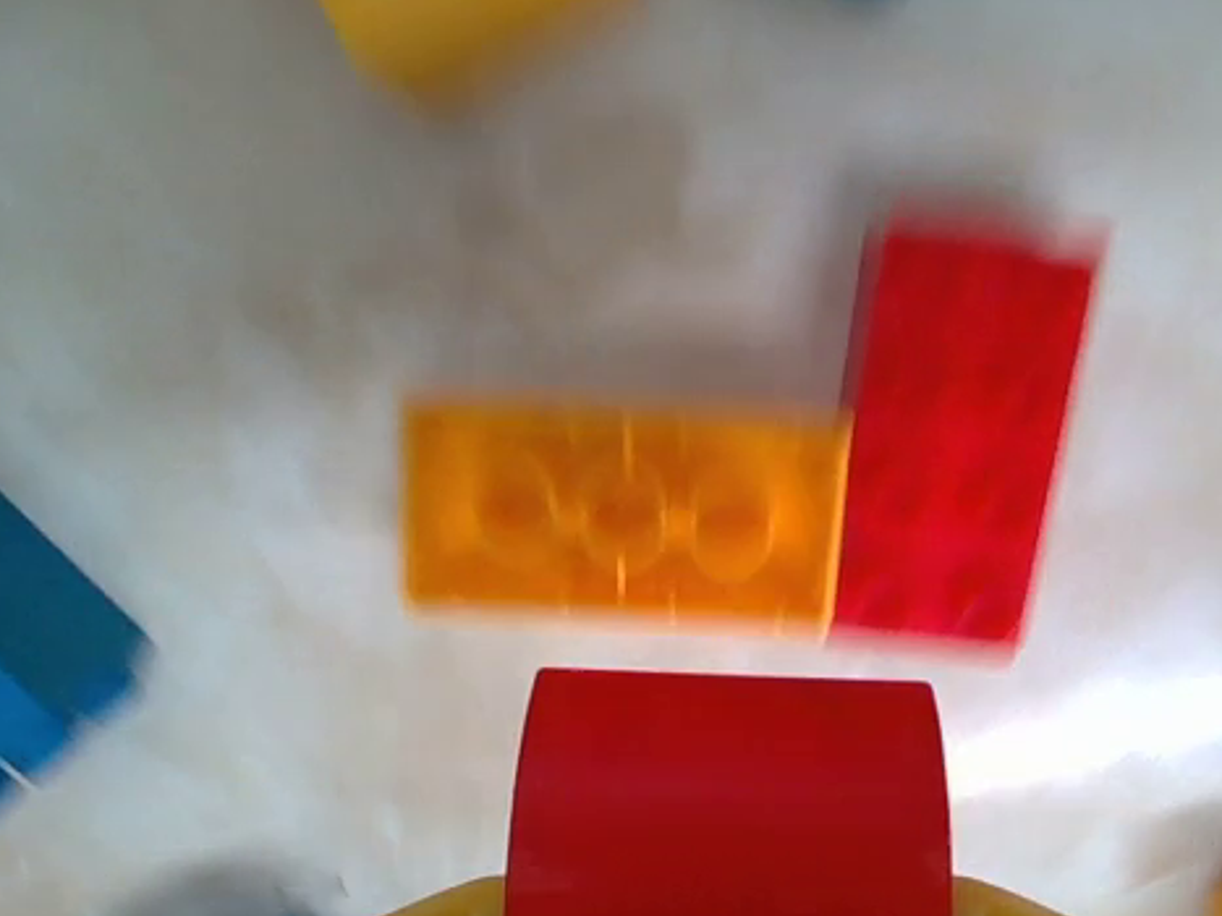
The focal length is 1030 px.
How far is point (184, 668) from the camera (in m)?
0.176
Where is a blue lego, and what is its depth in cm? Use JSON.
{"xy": [14, 650], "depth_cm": 14.7}
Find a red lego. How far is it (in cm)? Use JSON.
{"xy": [974, 317], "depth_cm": 14.8}
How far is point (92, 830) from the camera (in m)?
0.183
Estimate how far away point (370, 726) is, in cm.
18.0
